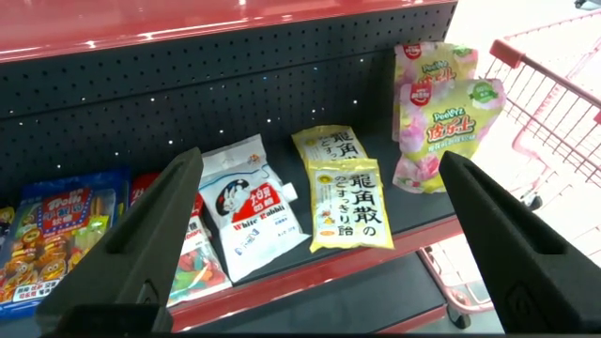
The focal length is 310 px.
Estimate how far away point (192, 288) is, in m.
0.442
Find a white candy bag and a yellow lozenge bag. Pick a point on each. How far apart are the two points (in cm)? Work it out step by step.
White candy bag: at (251, 212), depth ≈ 49.6 cm
Yellow lozenge bag: at (351, 225), depth ≈ 49.8 cm
Difference in the image plane ≈ 16.2 cm
Depth difference = 49.8 − 49.6 = 0.2 cm
Total distance = √(difference in the image plane² + depth difference²) = √(16.2² + 0.2²) = 16.2 cm
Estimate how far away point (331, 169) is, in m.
0.582
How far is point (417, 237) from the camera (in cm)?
53.2
